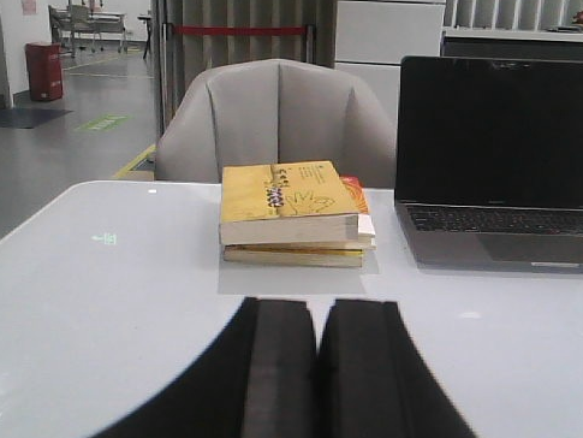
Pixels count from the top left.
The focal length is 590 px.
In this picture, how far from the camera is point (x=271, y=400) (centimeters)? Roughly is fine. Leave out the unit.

9

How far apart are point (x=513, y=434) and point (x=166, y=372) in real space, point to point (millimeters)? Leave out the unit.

255

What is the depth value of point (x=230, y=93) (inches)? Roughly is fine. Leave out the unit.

46

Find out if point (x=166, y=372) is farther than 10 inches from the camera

yep

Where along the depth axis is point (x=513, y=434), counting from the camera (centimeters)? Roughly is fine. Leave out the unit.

40

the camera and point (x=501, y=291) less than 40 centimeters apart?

nope

